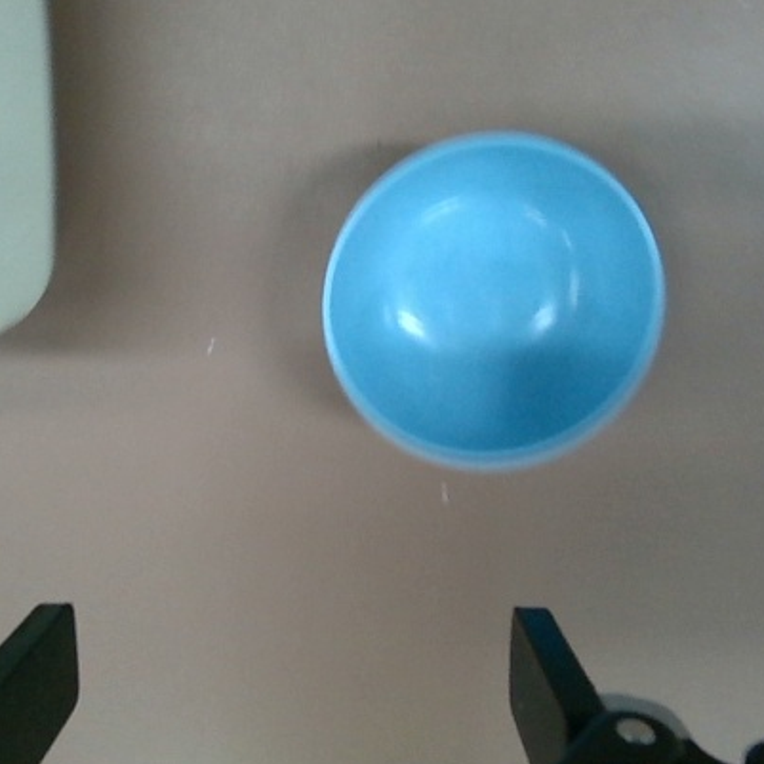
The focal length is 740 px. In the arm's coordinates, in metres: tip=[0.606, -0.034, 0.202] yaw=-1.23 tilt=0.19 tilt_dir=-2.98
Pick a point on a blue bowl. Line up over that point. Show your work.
Blue bowl: at (496, 277)
Going straight down, the gripper lands at: (331, 383)
Gap right in the picture: about 0.075 m
Gap up in the picture: about 0.054 m
Picture right, in the arm's axes = (cos(yaw), sin(yaw)) = (cos(-1.23), sin(-1.23)) = (0.334, -0.942)
Picture up, in the arm's axes = (-sin(yaw), cos(yaw)) = (0.942, 0.334)
Move = gap right * picture right + gap up * picture up = 0.075 * (0.334, -0.942) + 0.054 * (0.942, 0.334) = (0.076, -0.053) m
Target = tip + move = (0.606, -0.034) + (0.076, -0.053) = (0.682, -0.087) m
Length of the move = sqrt(0.076^2 + (-0.053)^2) = 0.093 m
Lined up before the move (within 0.02 m)? 0.093 >= 0.02, so no
